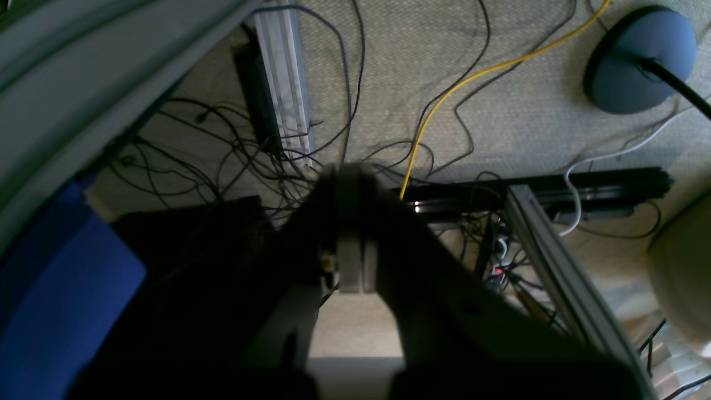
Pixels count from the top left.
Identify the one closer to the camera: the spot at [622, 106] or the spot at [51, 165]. The spot at [51, 165].
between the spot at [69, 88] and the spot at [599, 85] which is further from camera The spot at [599, 85].
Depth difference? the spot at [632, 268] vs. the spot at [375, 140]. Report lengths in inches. Around 11.8 inches.
